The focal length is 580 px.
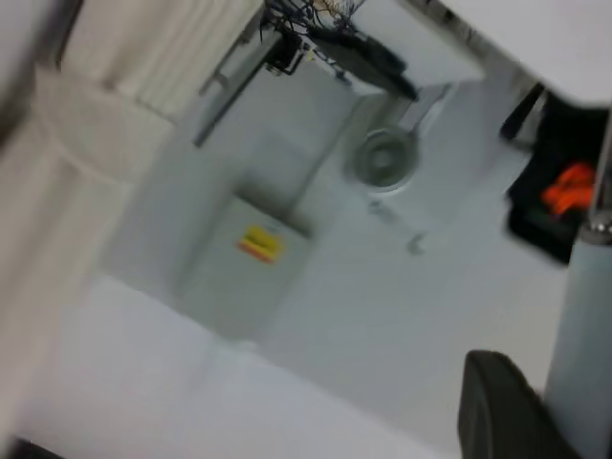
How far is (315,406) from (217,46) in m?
2.876

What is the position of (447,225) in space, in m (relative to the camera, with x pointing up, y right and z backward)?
(0.049, 0.771, -3.078)

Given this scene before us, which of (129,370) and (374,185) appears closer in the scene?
(374,185)

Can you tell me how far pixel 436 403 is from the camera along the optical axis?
10.978 ft

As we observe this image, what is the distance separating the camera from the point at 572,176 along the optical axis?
2.064 meters

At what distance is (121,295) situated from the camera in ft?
10.519

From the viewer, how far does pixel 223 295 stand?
10.535ft

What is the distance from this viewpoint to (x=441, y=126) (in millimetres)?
3023

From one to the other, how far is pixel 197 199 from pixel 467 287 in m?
1.558

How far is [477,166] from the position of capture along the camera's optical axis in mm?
3060

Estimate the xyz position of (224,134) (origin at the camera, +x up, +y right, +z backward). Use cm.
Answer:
(53.1, -40.6, -308.0)

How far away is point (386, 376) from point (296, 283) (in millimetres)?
746

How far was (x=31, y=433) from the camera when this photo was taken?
332.2 centimetres

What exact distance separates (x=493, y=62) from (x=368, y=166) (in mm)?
953

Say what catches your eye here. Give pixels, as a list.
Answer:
- blue spoon (581, 335)

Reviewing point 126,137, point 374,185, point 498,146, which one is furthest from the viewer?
point 498,146

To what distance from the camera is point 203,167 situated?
3109 millimetres

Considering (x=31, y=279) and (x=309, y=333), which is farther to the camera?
(x=309, y=333)
